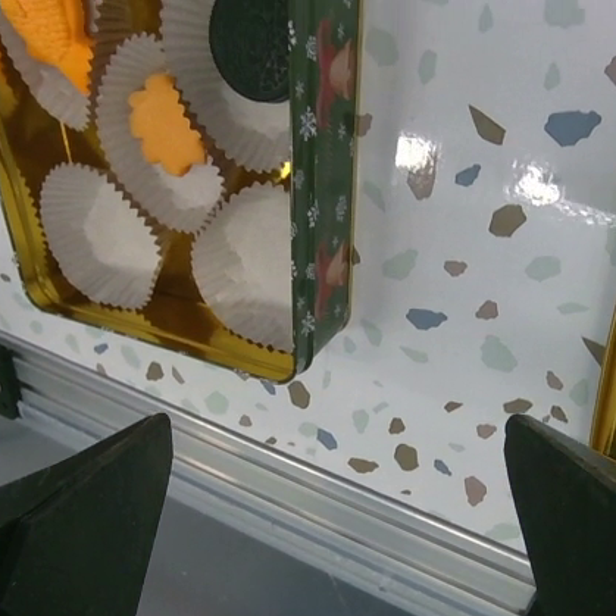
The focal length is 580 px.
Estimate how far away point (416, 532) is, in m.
0.347
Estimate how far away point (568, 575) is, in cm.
10.8
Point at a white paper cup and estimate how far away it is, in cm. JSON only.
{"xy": [106, 250], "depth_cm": 31.4}
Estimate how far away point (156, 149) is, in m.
0.268
